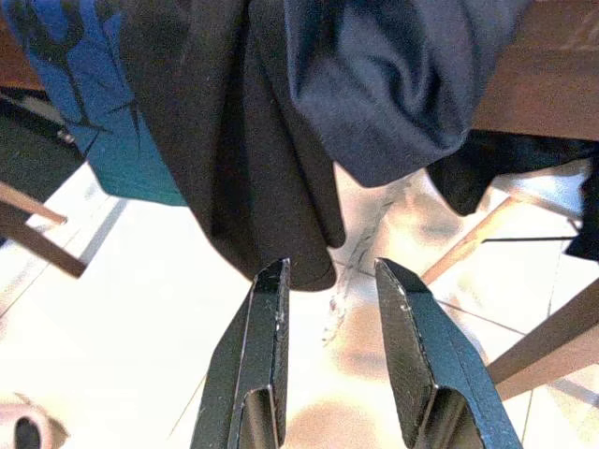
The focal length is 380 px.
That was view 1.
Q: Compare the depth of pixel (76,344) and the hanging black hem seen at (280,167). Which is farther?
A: pixel (76,344)
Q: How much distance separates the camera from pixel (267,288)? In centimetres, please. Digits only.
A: 9.0
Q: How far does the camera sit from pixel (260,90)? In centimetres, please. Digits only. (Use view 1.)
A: 16.6
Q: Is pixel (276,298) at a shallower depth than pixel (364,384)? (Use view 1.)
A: Yes.
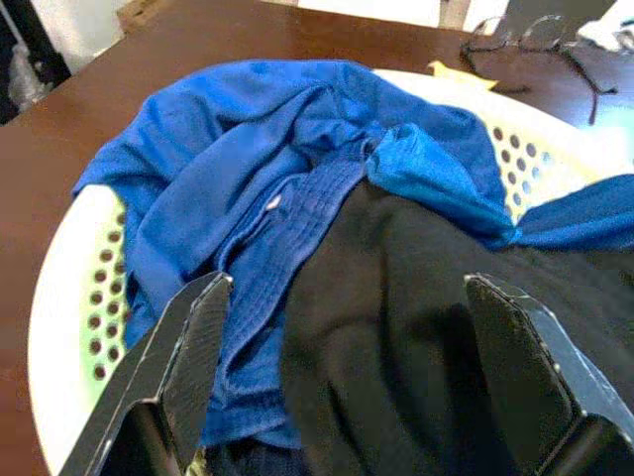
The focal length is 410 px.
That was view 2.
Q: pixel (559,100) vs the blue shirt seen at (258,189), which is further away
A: pixel (559,100)
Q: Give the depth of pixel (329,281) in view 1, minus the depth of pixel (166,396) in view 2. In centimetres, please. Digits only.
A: 24.5
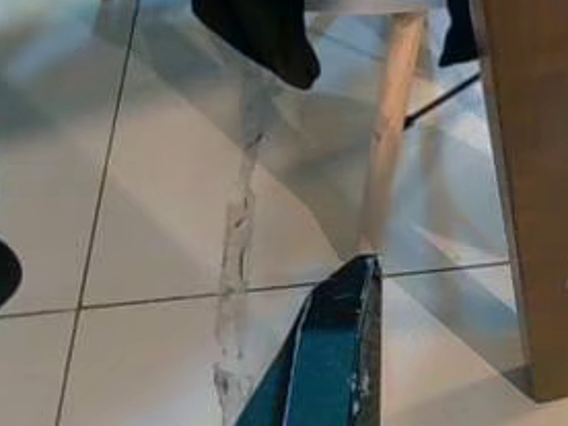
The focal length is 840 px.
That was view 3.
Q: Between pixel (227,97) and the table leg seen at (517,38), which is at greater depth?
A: pixel (227,97)
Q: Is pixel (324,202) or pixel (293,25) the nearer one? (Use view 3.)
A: pixel (293,25)
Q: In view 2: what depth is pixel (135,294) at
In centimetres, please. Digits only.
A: 20.0
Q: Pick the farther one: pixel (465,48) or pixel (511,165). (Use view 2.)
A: pixel (465,48)
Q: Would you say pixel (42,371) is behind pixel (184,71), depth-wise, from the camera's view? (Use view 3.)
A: No.
